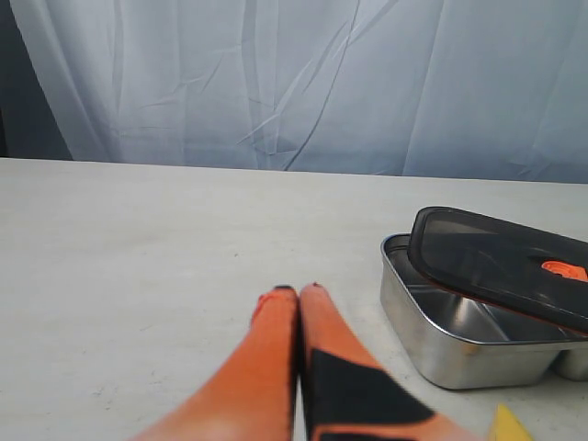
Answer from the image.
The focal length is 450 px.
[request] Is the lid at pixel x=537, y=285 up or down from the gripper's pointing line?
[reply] Down
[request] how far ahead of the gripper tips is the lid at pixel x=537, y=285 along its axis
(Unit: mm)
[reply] Approximately 180 millimetres
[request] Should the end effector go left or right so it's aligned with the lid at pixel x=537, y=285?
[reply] Right
